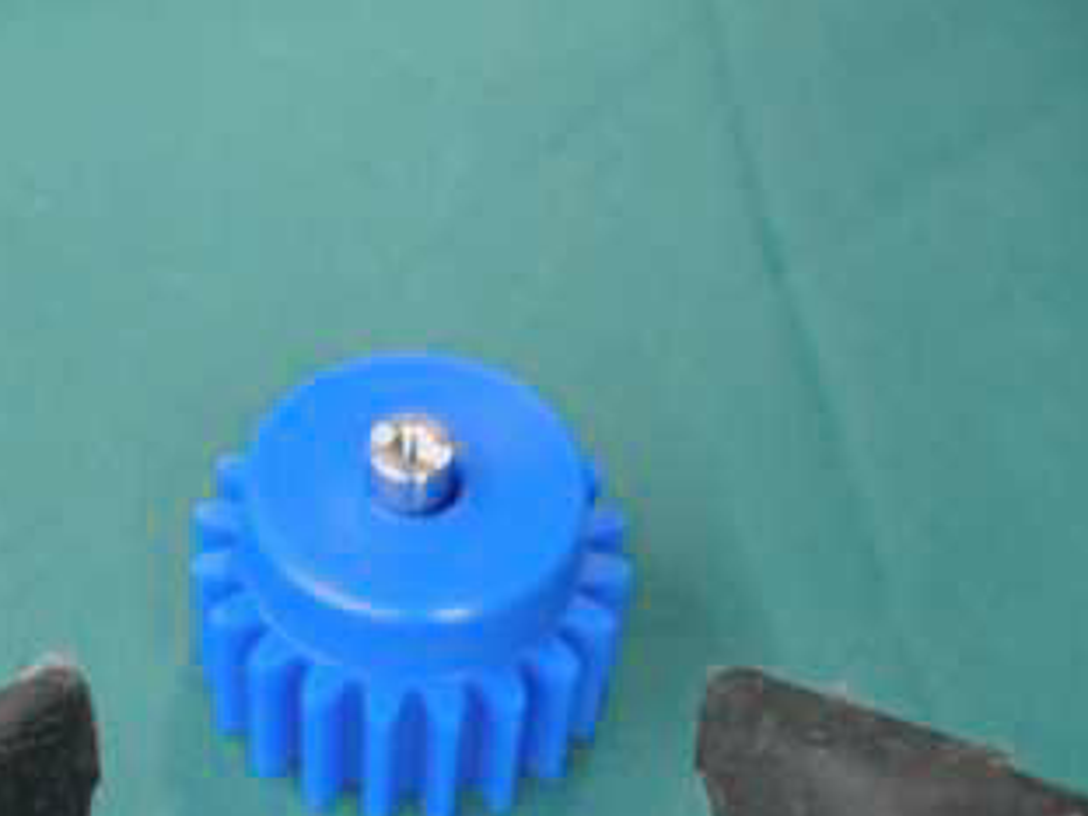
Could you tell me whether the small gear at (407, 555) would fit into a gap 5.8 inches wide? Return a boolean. true
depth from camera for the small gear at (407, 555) Approximately 12.4 inches.
